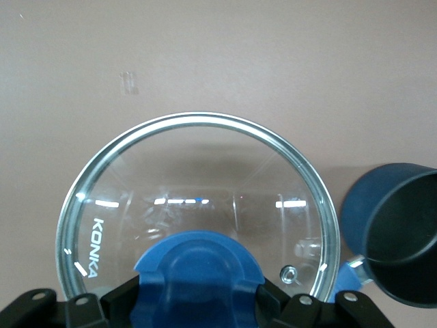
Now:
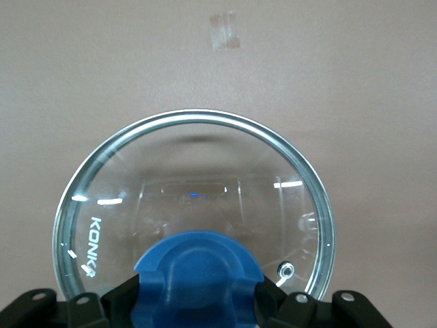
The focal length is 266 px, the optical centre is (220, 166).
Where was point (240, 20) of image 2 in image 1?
[139, 77]
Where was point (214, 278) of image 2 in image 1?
moved
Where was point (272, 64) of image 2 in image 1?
[159, 105]
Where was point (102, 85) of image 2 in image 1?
[54, 111]
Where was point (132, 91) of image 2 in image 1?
[72, 117]
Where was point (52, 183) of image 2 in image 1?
[22, 169]
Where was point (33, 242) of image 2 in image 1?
[9, 205]
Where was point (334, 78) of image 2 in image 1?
hidden
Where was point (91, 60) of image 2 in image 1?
[47, 96]
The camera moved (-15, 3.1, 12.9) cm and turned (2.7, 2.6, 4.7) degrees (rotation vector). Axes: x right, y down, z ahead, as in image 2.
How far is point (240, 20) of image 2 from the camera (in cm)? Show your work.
Same point in image 1: (139, 77)
Lens distortion: small
With the camera's turn undone = (139, 77) rotated by (-2.7, -2.6, -4.7) degrees = (120, 97)
Disparity in x = 120 - 240 = -120 px
Pixels from centre = 120 - 220 = -100 px
Depth = (focal length * move right - pixels from centre * move ahead) / disparity = (266 * (-15) - (-100) * 12.9) / (-120) = (-3990 - (-1290)) / (-120) = -2700 / (-120) = 22.5 cm
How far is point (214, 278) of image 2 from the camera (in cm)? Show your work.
Same point in image 1: it moved, so can't triangulate
Estimated depth ≈ 12.7 cm
